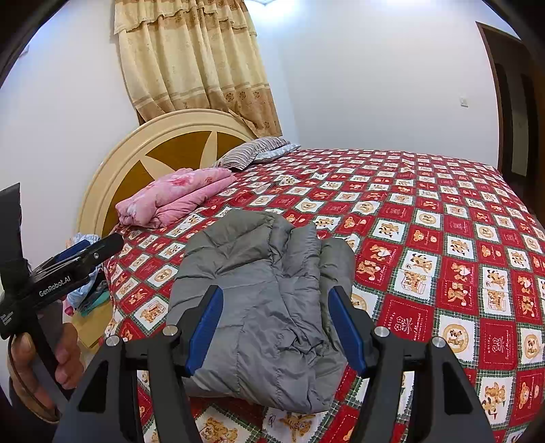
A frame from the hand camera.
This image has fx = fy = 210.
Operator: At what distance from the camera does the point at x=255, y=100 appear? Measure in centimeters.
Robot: It's roughly 163.1 cm from the lens.
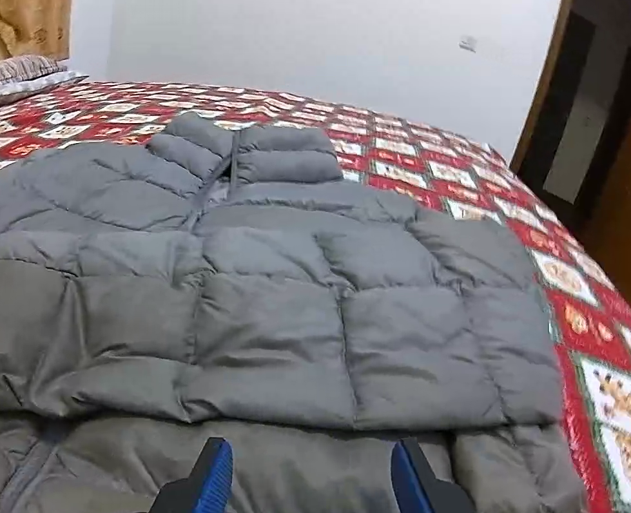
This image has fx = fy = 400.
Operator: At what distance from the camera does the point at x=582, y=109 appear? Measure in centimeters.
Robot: It's roughly 304.1 cm from the lens.
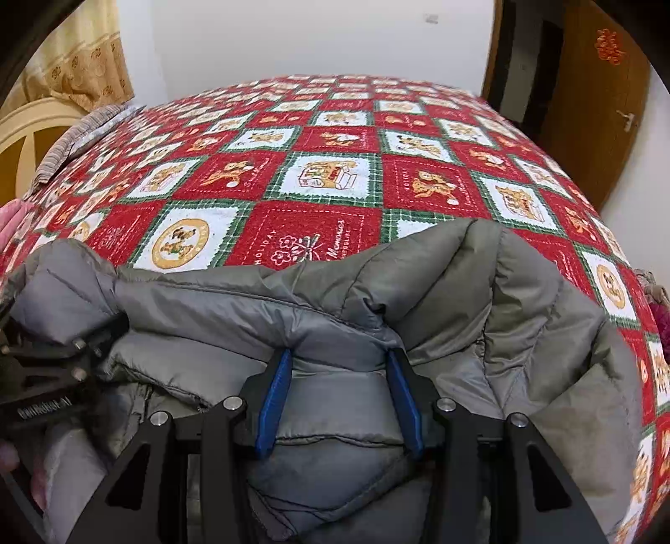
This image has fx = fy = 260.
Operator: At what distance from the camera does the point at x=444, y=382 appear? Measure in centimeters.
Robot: It's roughly 11.5 cm from the lens.
